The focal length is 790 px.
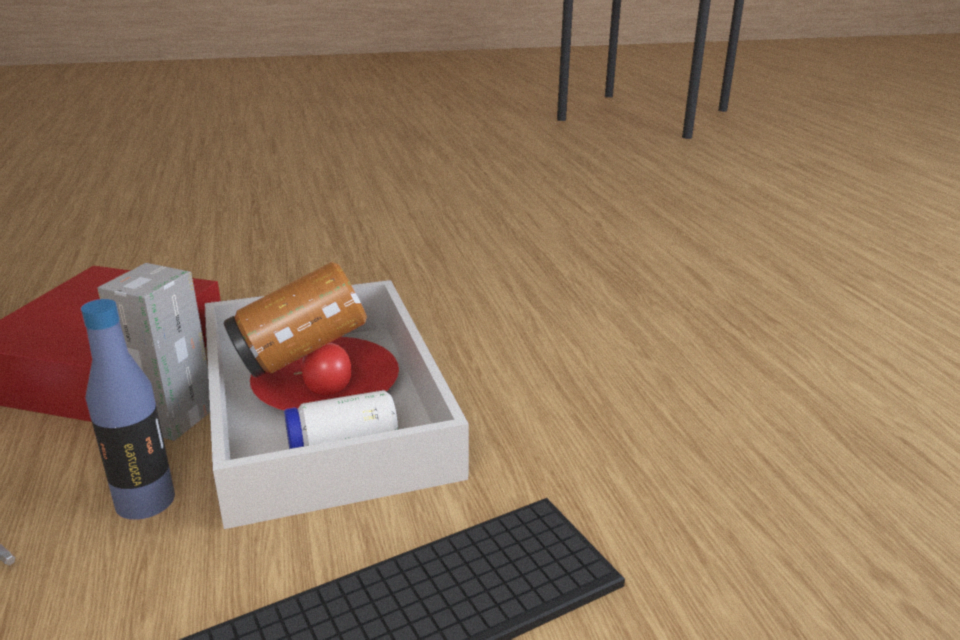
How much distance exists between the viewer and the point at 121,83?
2760 millimetres

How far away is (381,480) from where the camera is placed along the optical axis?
0.839 metres

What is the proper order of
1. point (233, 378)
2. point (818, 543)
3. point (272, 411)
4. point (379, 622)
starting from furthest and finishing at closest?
point (233, 378) → point (272, 411) → point (818, 543) → point (379, 622)

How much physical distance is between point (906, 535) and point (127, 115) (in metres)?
2.293

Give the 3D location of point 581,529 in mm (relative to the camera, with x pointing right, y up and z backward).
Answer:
(104, -214, -808)

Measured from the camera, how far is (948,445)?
941 mm

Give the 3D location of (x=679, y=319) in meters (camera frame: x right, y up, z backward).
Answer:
(0.308, 0.001, -1.221)

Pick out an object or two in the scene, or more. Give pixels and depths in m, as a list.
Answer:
- jar (340, 419): 0.873 m

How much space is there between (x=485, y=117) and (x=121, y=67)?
5.170ft

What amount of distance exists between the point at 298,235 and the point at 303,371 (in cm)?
58.9

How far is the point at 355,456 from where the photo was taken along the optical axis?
81.4 centimetres

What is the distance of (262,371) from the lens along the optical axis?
0.946 metres

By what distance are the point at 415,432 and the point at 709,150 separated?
1.521m

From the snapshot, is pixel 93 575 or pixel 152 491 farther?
pixel 152 491

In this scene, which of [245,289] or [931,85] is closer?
[245,289]

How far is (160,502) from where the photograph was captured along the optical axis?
820mm

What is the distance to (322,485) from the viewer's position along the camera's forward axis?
2.682 feet

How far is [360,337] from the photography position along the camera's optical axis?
1155 millimetres
